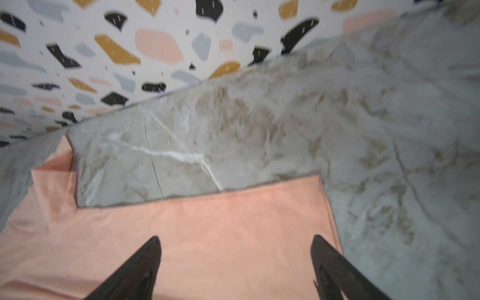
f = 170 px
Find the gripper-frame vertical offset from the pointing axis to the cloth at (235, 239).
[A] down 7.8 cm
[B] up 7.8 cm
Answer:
[A] down 7.8 cm
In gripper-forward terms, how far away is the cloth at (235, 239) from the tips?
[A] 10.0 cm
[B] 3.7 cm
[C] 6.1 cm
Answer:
[C] 6.1 cm
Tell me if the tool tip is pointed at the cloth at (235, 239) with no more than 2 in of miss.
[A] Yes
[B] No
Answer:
[B] No
